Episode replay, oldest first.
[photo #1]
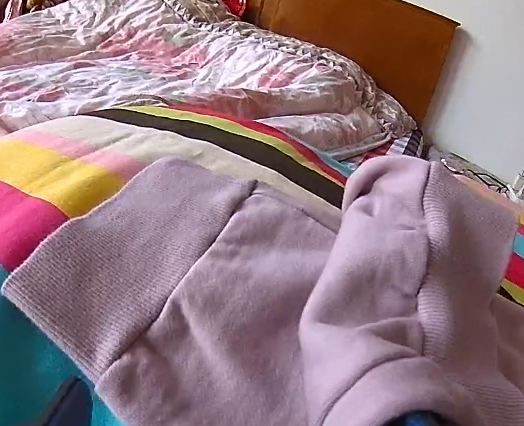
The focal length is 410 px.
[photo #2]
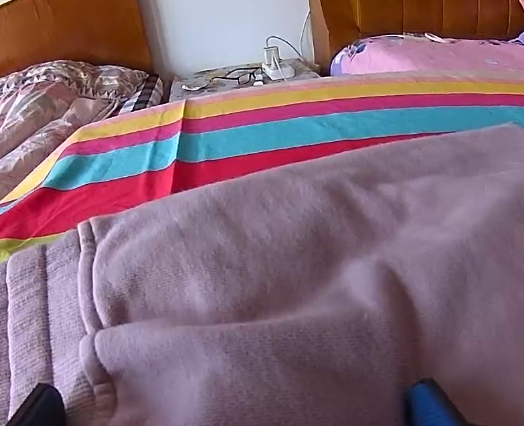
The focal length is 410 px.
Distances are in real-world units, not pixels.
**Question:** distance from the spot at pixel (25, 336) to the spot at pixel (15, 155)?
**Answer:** 882mm.

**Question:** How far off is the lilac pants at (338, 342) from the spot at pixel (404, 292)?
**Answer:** 33mm.

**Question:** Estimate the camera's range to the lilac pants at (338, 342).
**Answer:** 109mm.

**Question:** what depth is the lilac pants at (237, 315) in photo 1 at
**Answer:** 162mm.

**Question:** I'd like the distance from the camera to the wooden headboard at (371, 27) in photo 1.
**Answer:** 1436mm.

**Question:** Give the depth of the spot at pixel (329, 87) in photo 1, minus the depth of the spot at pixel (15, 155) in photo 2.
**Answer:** 337mm.

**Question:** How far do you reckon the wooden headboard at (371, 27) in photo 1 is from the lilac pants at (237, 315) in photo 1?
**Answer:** 1542mm.

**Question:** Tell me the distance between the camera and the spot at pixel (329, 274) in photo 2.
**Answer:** 138mm.

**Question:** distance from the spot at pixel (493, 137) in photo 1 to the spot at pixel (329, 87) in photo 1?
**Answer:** 779mm.

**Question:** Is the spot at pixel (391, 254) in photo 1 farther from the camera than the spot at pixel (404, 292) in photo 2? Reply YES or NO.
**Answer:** YES.

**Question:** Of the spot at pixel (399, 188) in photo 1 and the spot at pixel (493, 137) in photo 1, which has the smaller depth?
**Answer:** The spot at pixel (399, 188) in photo 1.

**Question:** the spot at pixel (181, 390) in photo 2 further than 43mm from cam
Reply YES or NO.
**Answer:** YES.

